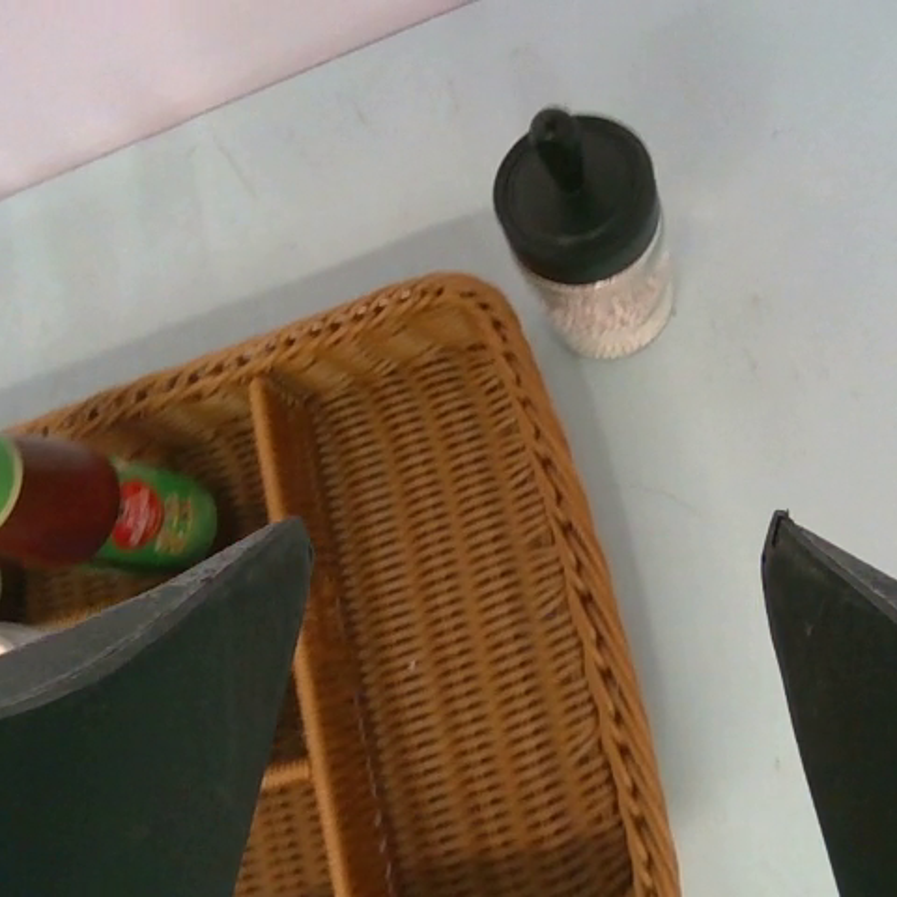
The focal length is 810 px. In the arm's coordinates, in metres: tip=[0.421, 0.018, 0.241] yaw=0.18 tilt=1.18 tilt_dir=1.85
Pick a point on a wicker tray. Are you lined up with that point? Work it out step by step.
Wicker tray: at (460, 776)
Spot straight below the gripper: (655, 618)
Gap right in the image ≈ -0.089 m
Gap up in the image ≈ -0.068 m
Image right, in the arm's axes = (cos(yaw), sin(yaw)) = (cos(0.18), sin(0.18)) = (0.984, 0.179)
Image up, in the arm's axes = (-sin(yaw), cos(yaw)) = (-0.179, 0.984)
Move = gap right × image right + gap up × image up = -0.089 × (0.984, 0.179) + (-0.068) × (-0.179, 0.984) = (-0.075, -0.083) m
New position = tip + move = (0.421, 0.018) + (-0.075, -0.083) = (0.346, -0.065) m
Length of the move = √((-0.075)² + (-0.083)²) = 0.112 m
Lined up (within 0.02 m)? 0.112 ≥ 0.02, so no
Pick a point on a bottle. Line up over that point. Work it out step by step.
Bottle: at (25, 496)
Spot straight below the gripper: (655, 618)
Gap right in the image ≈ -0.216 m
Gap up in the image ≈ 0.038 m
Image right, in the arm's axes = (cos(yaw), sin(yaw)) = (cos(0.18), sin(0.18)) = (0.984, 0.179)
Image up, in the arm's axes = (-sin(yaw), cos(yaw)) = (-0.179, 0.984)
Move = gap right × image right + gap up × image up = -0.216 × (0.984, 0.179) + 0.038 × (-0.179, 0.984) = (-0.219, -0.001) m
New position = tip + move = (0.421, 0.018) + (-0.219, -0.001) = (0.202, 0.017) m
Length of the move = √((-0.219)² + (-0.001)²) = 0.219 m
Already lined up (within 0.02 m)? 0.219 ≥ 0.02, so no
